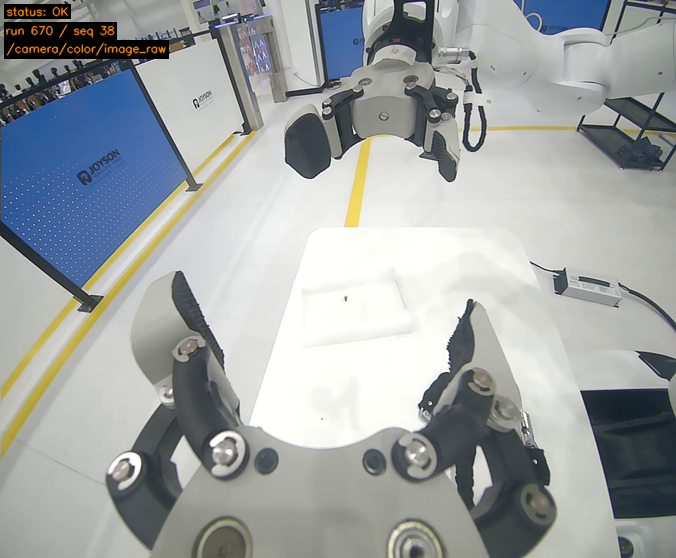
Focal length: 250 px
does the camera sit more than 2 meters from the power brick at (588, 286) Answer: No.
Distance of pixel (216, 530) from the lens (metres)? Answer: About 0.047 meters.
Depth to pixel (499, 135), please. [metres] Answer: About 2.397 meters.
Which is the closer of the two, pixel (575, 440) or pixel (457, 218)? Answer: Pixel (575, 440).
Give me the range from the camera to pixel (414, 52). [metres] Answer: About 0.210 meters.
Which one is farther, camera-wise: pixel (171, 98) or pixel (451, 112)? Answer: Pixel (171, 98).
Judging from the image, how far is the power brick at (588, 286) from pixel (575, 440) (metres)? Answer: About 1.194 meters.
